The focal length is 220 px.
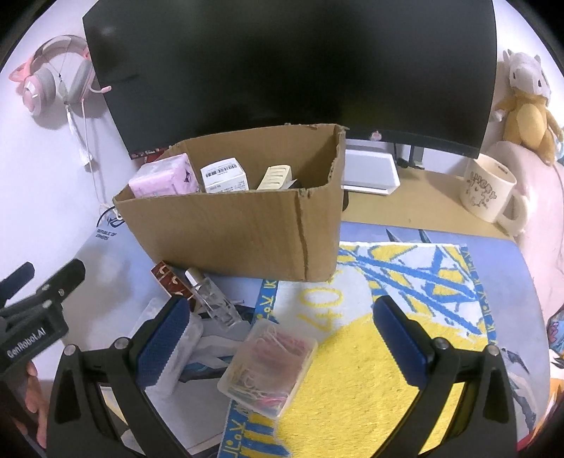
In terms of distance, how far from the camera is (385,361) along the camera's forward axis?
14.1 cm

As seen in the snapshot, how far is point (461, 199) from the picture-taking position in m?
0.28

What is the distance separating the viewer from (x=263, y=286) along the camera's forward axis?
0.21 m

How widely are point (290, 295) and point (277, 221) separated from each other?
89mm

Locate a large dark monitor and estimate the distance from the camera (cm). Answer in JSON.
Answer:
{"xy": [289, 70], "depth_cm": 20.2}

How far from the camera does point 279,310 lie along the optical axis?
0.631ft

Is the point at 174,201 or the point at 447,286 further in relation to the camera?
the point at 447,286

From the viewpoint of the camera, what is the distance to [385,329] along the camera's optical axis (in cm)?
9.0

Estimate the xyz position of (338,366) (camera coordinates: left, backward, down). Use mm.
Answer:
(-46, -147, 105)

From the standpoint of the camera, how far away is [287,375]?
130 millimetres

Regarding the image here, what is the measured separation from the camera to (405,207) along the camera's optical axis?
0.920 ft

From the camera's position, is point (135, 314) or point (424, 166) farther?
point (424, 166)

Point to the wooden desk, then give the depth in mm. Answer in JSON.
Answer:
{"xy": [423, 208], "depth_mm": 275}

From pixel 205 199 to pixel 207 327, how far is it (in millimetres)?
123

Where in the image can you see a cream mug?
[488, 187]

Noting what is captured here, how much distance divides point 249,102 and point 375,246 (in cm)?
23.7

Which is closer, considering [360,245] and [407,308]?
[407,308]

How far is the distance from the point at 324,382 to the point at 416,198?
29.3 cm

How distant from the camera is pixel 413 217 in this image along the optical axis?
0.26 m

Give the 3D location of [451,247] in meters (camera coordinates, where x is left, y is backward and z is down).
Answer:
(-0.214, -0.211, 0.016)

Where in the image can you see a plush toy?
[529, 102]
